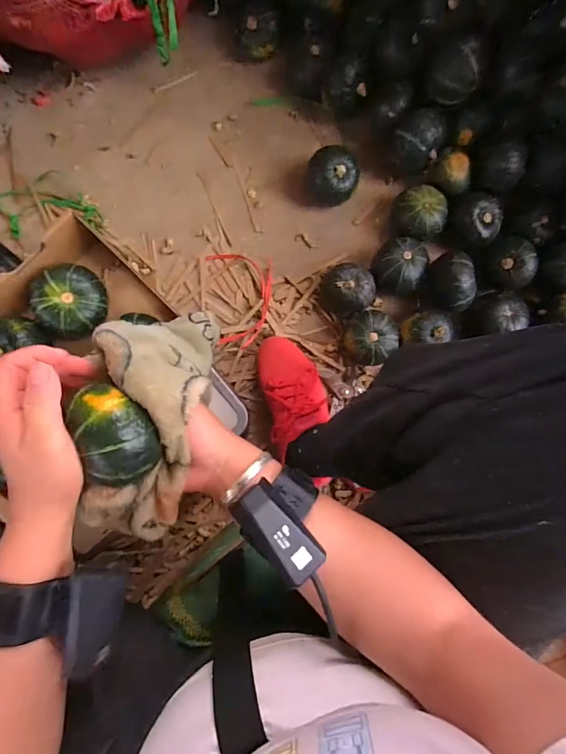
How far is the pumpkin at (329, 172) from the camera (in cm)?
60.3
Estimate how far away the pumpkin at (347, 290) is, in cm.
59.9
